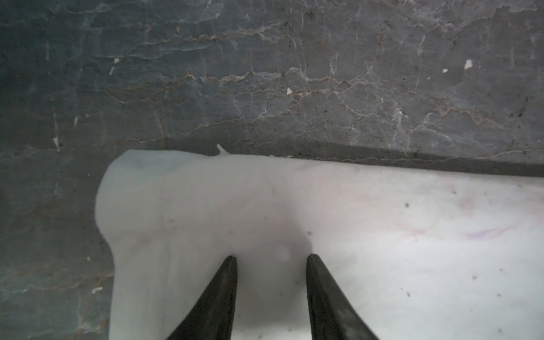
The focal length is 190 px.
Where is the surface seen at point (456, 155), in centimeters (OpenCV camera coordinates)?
(11.1, -0.4, 11.4)

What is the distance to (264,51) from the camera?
0.344 feet

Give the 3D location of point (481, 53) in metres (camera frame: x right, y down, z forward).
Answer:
(0.132, -0.064, 0.119)

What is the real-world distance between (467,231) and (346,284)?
73 millimetres

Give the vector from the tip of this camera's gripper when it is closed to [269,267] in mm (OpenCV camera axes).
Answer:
(0, -2, 2)

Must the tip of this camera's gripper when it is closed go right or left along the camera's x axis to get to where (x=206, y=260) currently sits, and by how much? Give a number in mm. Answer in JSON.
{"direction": "left", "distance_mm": 31}

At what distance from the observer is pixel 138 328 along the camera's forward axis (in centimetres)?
9.1

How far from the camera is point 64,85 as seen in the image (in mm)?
94

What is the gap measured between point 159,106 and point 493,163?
19.6 centimetres

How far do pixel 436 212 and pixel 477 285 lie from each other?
0.140 feet

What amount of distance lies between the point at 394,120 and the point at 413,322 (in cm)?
10.2

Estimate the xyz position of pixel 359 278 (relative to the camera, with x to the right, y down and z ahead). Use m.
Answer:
(0.046, 0.056, 0.098)

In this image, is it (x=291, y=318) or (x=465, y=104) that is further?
(x=465, y=104)

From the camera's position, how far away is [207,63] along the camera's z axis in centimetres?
10.1

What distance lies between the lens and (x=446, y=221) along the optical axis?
0.103 meters

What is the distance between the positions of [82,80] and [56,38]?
0.90 inches

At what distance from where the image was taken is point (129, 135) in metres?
0.096

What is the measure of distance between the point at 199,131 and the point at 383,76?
109 millimetres

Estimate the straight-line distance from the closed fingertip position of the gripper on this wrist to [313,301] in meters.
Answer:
0.023

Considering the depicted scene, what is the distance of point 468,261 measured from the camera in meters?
0.103

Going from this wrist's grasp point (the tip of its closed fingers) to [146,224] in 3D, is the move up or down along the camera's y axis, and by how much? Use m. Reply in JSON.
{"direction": "up", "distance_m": 0.024}

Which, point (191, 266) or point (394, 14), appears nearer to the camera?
point (191, 266)

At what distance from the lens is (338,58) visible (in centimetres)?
10.9

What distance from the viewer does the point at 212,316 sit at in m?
0.063
